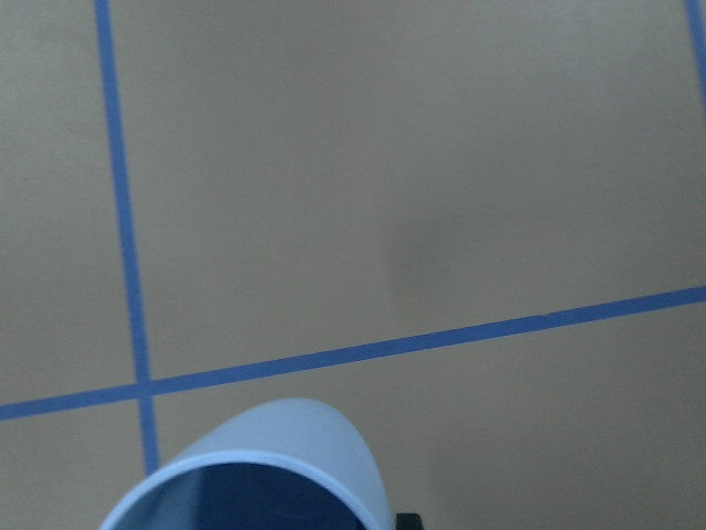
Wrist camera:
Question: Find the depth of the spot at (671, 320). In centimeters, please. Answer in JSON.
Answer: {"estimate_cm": 35.9}

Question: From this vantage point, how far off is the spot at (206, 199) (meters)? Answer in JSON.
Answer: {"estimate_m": 0.360}

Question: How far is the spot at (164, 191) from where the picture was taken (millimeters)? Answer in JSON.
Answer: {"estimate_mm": 359}

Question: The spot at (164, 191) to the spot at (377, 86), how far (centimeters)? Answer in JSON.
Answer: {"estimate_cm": 16.8}

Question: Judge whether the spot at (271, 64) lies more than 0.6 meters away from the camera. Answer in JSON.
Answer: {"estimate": false}

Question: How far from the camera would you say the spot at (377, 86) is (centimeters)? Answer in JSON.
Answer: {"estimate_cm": 36.7}

